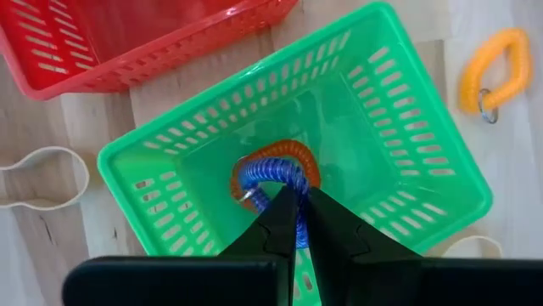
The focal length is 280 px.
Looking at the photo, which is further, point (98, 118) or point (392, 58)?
point (98, 118)

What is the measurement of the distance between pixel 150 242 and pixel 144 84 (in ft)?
0.346

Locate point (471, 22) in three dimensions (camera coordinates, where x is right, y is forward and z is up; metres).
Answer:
(0.136, 0.186, 0.091)

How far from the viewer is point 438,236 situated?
128 millimetres

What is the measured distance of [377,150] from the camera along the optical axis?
7.14 inches

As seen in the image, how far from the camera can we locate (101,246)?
177mm

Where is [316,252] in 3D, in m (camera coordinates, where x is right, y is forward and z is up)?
(0.013, 0.086, -0.030)

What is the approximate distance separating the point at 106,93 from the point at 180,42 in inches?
3.18

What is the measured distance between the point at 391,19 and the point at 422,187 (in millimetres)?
94

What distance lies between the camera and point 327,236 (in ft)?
0.240

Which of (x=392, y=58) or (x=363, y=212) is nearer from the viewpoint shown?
(x=392, y=58)

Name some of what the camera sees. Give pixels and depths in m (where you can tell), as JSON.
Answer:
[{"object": "orange ring", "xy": [280, 151]}, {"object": "purple ring", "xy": [265, 173]}, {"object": "green basket", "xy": [407, 161], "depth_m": 0.164}]

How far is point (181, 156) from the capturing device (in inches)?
6.86

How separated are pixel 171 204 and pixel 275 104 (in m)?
0.086

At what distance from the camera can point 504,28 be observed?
0.612 ft

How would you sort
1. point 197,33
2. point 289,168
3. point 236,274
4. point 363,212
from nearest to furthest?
point 236,274
point 289,168
point 197,33
point 363,212

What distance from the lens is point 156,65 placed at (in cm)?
15.4

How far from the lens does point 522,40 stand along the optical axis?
0.179 metres
